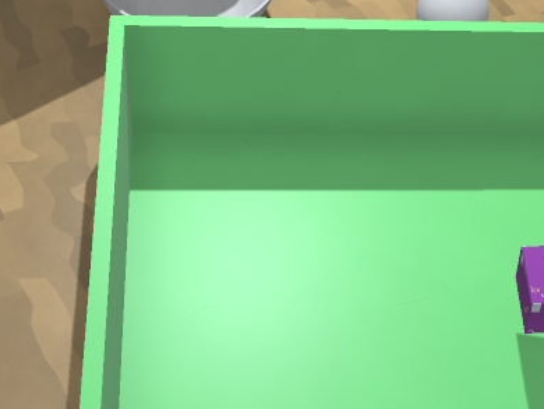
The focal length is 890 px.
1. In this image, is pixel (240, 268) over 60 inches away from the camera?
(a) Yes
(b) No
b
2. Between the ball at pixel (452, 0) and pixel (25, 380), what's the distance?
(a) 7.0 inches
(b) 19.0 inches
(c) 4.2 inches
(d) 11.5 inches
b
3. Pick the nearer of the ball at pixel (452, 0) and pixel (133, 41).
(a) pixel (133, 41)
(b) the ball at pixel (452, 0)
a
